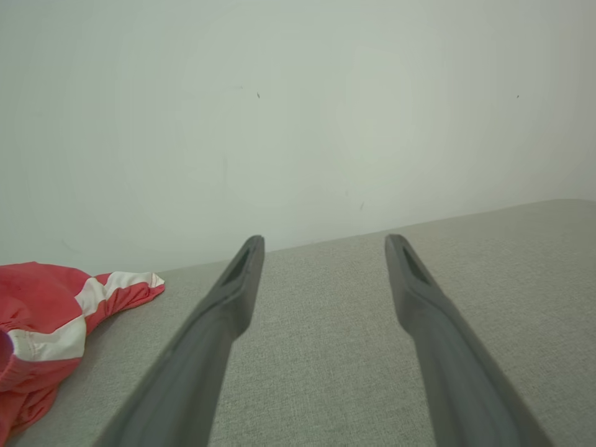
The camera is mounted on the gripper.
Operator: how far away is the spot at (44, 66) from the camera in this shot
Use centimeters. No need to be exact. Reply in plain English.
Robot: The z-distance from the camera to the spot at (44, 66) is 54cm.
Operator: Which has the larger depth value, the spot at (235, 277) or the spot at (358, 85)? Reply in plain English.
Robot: Of the pair the spot at (235, 277) and the spot at (358, 85), the one farther out is the spot at (358, 85).
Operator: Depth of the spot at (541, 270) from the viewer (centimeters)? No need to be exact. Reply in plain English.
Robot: The scene depth at the spot at (541, 270) is 34cm.
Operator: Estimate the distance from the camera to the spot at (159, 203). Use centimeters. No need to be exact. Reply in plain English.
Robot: The estimated depth of the spot at (159, 203) from the camera is 63cm.
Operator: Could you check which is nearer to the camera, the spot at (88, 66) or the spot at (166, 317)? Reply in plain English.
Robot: Depth-wise, of the spot at (88, 66) and the spot at (166, 317), the nearer is the spot at (166, 317).
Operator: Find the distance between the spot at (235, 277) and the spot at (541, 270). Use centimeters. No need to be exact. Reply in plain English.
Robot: Going straight from the spot at (235, 277) to the spot at (541, 270) covers 41cm.
